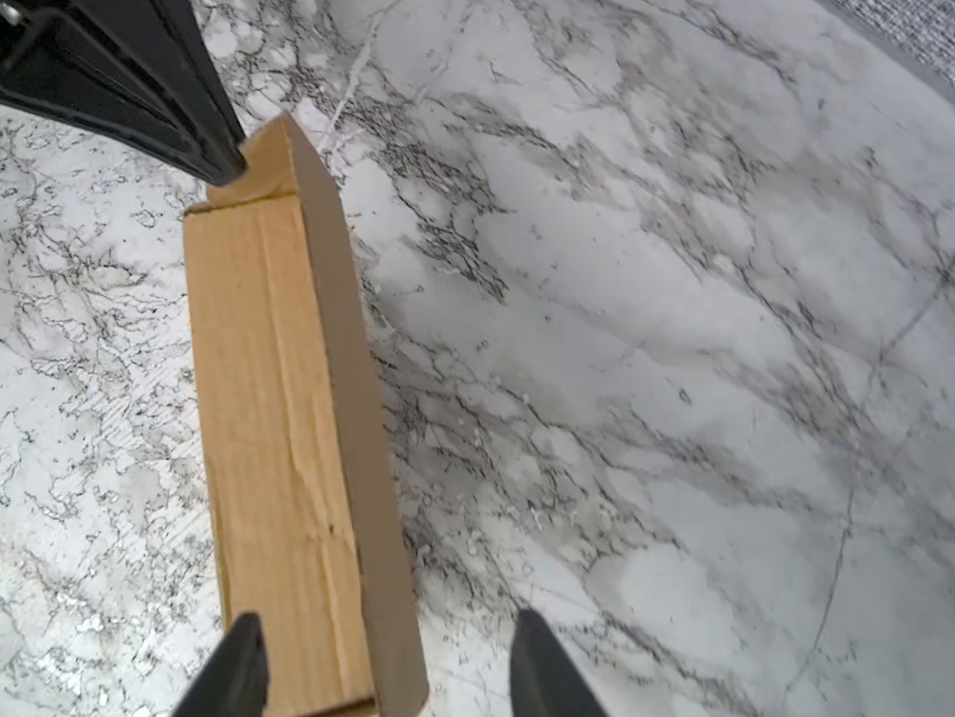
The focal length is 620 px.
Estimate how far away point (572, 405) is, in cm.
35.0
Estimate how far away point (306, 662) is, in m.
0.163
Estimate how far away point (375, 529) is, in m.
0.186
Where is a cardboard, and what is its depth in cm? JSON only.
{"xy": [305, 522], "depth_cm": 17.2}
